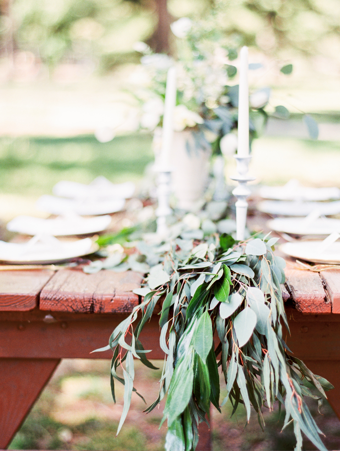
What length does the cream colored vase @ (189, 171) have (feet)? Answer: That's around 0.8 feet.
Measured side to side, is the flower arrangement @ (198, 88) larger than 0.7 feet? Reply YES or NO. Answer: YES
is the white taper candle @ (243, 105) thinner than 0.03 feet across
Reply YES or NO. Answer: NO
What's the physical length of the white dinner plate @ (59, 225) (feet)? Answer: 0.9 feet end to end.
Let me know the length of the white taper candle @ (243, 105). Use feet. Answer: It measures roughly 0.7 feet.
How long is the white candlestick holder @ (242, 194) in actual size (feet)? Answer: That's around 0.6 feet.
